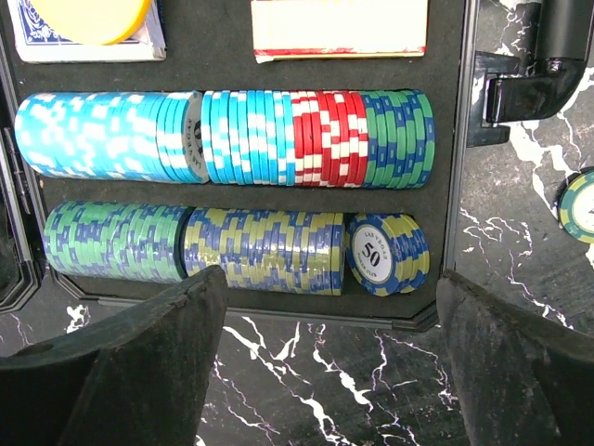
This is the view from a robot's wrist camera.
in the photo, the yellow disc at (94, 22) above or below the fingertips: above
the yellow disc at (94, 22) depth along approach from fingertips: 6.8 centimeters
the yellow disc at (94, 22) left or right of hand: left
